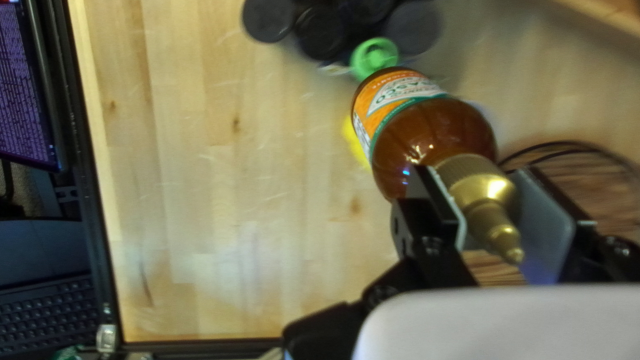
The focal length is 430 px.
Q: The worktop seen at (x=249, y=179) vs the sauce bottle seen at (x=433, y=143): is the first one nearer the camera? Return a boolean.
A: false
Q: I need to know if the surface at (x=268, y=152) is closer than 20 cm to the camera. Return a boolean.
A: false
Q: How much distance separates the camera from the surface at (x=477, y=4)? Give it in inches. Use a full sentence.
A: The surface at (x=477, y=4) has a depth from the camera of 17.8 in.
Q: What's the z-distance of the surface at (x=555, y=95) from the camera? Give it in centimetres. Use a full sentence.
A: The surface at (x=555, y=95) lies at roughly 49.2 cm from the camera.
